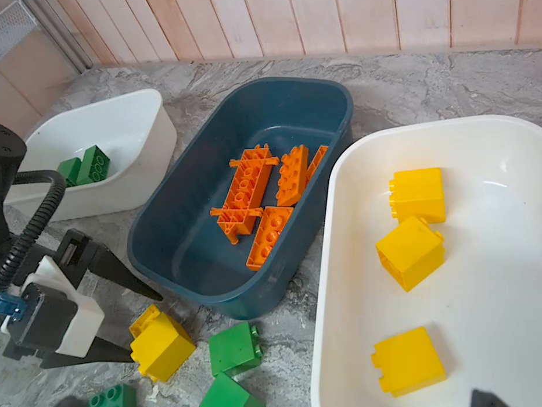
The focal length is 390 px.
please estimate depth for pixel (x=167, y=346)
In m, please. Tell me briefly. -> Looking through the camera, pixel (x=167, y=346) is about 0.334 meters away.
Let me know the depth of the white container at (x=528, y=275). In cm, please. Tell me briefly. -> Looking through the camera, the white container at (x=528, y=275) is about 28.6 centimeters away.
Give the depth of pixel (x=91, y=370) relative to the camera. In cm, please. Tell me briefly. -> The depth of pixel (x=91, y=370) is 38.9 centimeters.
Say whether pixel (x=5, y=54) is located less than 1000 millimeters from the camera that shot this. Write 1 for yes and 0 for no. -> 1
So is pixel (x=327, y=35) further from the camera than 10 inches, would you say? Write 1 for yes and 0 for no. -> 1
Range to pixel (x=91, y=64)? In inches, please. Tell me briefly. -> Pixel (x=91, y=64) is at a depth of 35.2 inches.
